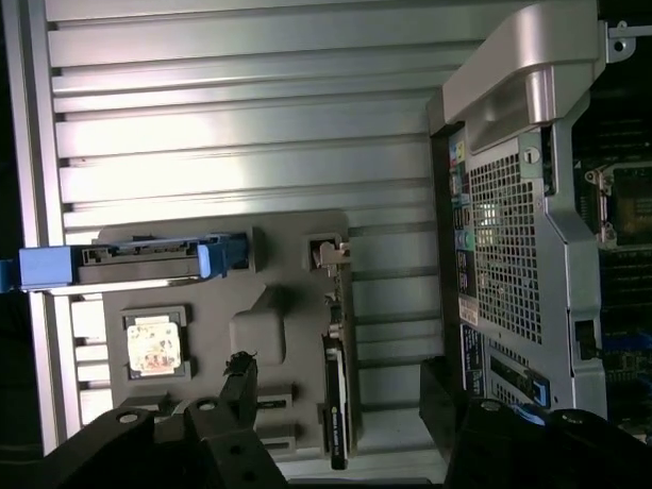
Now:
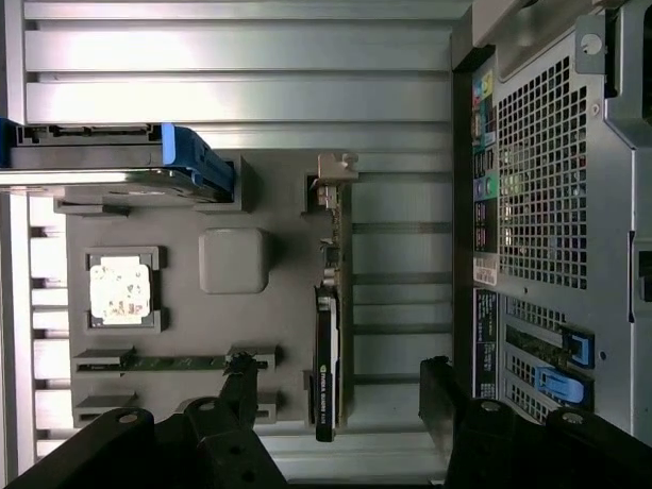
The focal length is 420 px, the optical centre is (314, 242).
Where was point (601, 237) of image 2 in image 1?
[549, 306]
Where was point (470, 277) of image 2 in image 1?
[457, 315]
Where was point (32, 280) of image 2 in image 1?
[75, 339]
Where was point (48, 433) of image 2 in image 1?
hidden
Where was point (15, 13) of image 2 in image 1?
[46, 108]
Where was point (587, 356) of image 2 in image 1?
[545, 399]
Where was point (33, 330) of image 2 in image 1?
[78, 382]
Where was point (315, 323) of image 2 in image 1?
[324, 368]
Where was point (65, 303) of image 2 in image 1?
[105, 358]
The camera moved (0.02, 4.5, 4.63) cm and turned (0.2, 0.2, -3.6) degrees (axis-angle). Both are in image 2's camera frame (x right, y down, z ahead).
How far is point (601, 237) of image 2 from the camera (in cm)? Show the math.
In image 1: (549, 306)
Lens distortion: small
With the camera's turn undone = (549, 306) rotated by (-0.2, -0.2, 3.6) degrees = (543, 322)
Disparity in y = 322 - 237 = 85 px
Pixels from centre = 322 - 242 = 80 px
Depth = (focal length · move down - pixels from centre · move ahead) / disparity = (420 · 4.5 - 80 · 4.63) / 85 = (1890 - 370.4) / 85 = 1519.6 / 85 = 17.9 cm
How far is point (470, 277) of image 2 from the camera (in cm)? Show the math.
In image 1: (457, 315)
Lens distortion: small
With the camera's turn undone = (457, 315) rotated by (-0.2, -0.2, 3.6) degrees = (451, 325)
Disparity in y = 325 - 277 = 48 px
Pixels from centre = 325 - 242 = 83 px
Depth = (focal length · move down - pixels from centre · move ahead) / disparity = (420 · 4.5 - 83 · 4.63) / 48 = (1890 - 384.29) / 48 = 1505.71 / 48 = 31.4 cm
